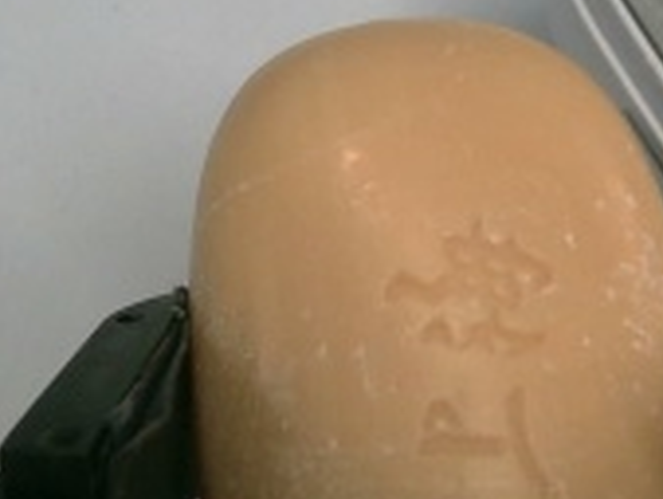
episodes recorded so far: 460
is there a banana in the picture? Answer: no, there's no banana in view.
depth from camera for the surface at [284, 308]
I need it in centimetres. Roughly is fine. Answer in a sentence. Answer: The camera is separated from the surface at [284, 308] by 8 cm.
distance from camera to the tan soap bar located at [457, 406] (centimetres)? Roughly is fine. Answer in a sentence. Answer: The distance between the camera and the tan soap bar located at [457, 406] comes out to 7 cm.
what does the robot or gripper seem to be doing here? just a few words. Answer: gripping or reaching for a tan, soap-like bar
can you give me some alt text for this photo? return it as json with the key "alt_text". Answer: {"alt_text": "close-up of a smooth tan object with rounded edges and characters pressed into it, beside a black gripper finger on a pale grey surface"}
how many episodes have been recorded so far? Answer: 460 episodes have been recorded so far.
